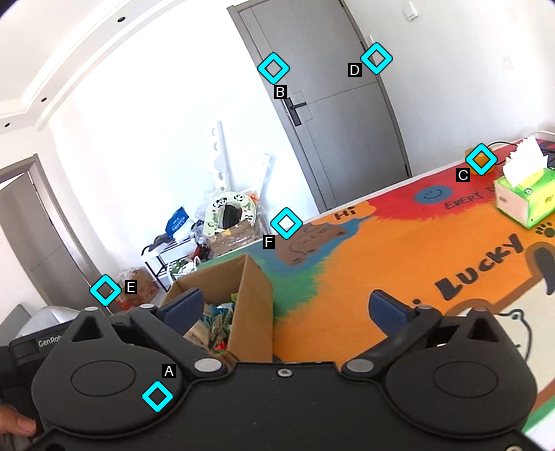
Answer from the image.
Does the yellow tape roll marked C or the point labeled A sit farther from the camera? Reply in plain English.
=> Looks like the yellow tape roll marked C.
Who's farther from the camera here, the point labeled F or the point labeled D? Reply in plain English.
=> The more distant is the point labeled F.
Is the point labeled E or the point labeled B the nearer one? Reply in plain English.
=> the point labeled B
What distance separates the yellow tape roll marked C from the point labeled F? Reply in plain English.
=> Estimated: 177cm.
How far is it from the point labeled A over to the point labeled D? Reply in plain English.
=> Looks like 211cm.
